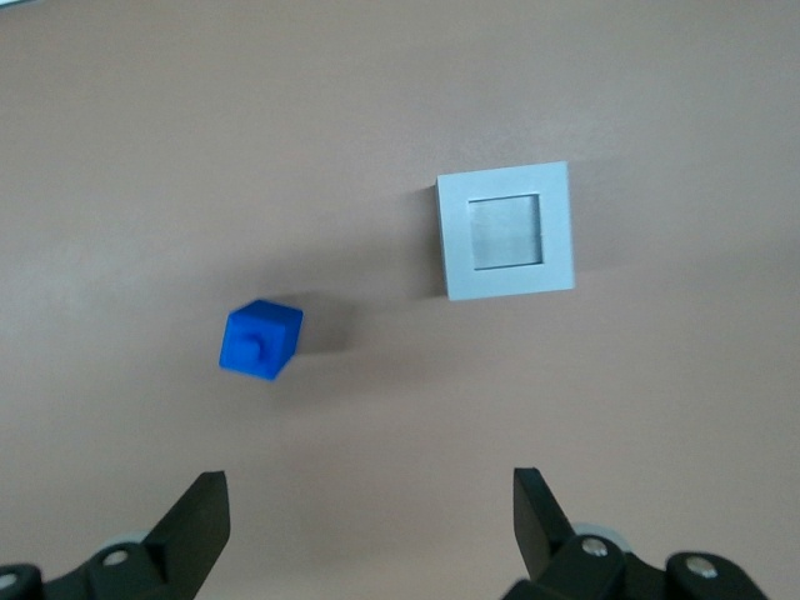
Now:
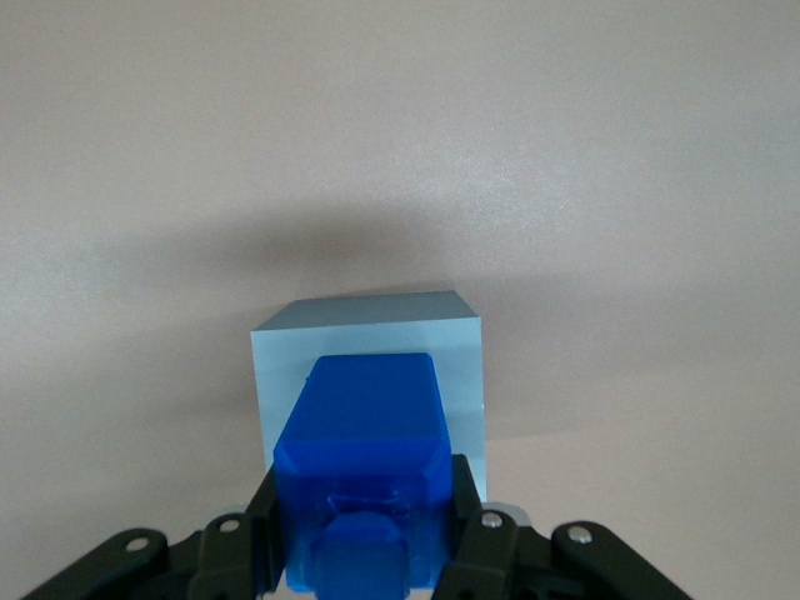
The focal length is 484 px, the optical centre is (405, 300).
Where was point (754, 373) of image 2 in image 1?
[747, 223]
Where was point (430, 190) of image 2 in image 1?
[523, 106]
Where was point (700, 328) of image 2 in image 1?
[707, 193]
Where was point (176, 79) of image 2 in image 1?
[361, 42]
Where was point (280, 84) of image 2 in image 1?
[426, 41]
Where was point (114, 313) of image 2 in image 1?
[321, 194]
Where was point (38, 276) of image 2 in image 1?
[274, 172]
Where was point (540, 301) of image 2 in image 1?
[597, 178]
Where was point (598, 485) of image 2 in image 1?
[639, 305]
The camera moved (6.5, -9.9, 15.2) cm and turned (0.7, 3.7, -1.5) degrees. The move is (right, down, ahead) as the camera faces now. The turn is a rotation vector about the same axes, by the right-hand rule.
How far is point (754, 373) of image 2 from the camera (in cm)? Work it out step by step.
In image 1: (747, 223)
Lens distortion: small
Corrected for the turn = (747, 223) rotated by (-0.7, -3.7, 1.5) degrees = (703, 240)
Parallax in y = 240 - 373 = -133 px
Pixels from centre = 240 - 300 = -60 px
Depth = (focal length × move down - pixels from centre × move ahead) / parallax = (484 × (-9.9) - (-60) × 15.2) / (-133) = (-4791.6 - (-912)) / (-133) = -3879.6 / (-133) = 29.2 cm
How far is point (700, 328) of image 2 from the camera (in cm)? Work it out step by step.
In image 1: (707, 193)
Lens distortion: small
Corrected for the turn = (707, 193) rotated by (-0.7, -3.7, 1.5) degrees = (667, 210)
Parallax in y = 210 - 328 = -118 px
Pixels from centre = 210 - 300 = -90 px
Depth = (focal length × move down - pixels from centre × move ahead) / parallax = (484 × (-9.9) - (-90) × 15.2) / (-118) = (-4791.6 - (-1368)) / (-118) = -3423.6 / (-118) = 29.0 cm
